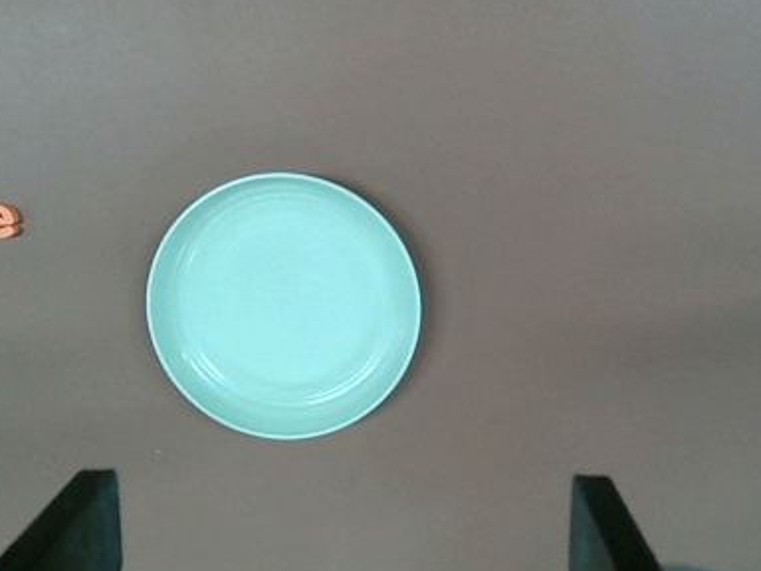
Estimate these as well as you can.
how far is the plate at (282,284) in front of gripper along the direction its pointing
16.1 inches forward.

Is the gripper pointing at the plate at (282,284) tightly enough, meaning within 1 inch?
no

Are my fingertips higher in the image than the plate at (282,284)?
No.

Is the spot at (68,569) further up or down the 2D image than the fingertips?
Down.

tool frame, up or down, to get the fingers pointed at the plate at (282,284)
Down.

